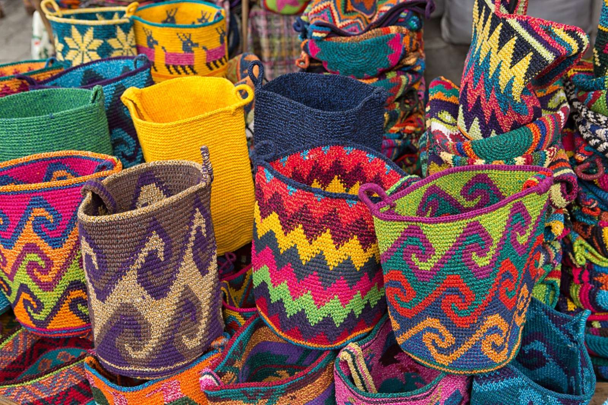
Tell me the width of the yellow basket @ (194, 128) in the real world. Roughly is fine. 205 mm
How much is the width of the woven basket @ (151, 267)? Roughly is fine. 178 mm
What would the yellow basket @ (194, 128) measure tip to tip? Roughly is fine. 297 mm
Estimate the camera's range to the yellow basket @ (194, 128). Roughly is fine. 1127 mm
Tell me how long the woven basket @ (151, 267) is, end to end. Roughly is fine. 289 mm
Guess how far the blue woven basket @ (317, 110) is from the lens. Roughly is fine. 1063 mm
